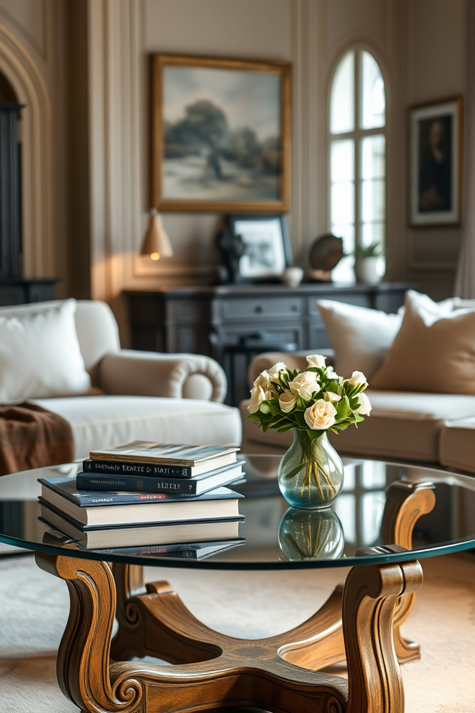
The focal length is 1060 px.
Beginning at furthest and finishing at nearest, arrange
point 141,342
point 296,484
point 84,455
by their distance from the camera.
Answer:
1. point 141,342
2. point 84,455
3. point 296,484

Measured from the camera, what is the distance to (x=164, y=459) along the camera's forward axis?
81.8 inches

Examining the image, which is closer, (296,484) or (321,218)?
(296,484)

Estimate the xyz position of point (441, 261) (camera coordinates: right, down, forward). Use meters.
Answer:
(1.22, -0.56, 6.36)

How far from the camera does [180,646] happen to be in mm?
2385

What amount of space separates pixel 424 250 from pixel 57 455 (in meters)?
3.59

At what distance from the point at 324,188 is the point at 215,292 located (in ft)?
4.55

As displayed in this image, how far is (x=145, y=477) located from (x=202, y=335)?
3.69 metres

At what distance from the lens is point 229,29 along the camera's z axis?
6.26m

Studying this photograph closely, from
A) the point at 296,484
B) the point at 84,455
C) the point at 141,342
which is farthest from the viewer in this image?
the point at 141,342

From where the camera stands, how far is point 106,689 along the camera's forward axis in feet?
6.71

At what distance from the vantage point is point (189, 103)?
243 inches

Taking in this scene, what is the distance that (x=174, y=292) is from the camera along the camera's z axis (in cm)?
561

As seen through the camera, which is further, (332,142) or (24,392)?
(332,142)

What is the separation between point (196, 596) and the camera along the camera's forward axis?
3141 millimetres

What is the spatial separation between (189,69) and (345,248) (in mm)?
1526

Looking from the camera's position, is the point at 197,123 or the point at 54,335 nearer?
the point at 54,335

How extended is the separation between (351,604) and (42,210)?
14.7 feet

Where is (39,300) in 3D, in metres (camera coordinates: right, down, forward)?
(-1.08, -0.30, 5.77)

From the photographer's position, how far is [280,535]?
210 centimetres

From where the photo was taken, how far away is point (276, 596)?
3154 mm

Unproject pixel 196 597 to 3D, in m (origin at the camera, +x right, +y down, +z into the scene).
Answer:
(-0.12, 0.71, 3.13)

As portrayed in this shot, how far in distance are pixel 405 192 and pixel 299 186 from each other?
69 cm
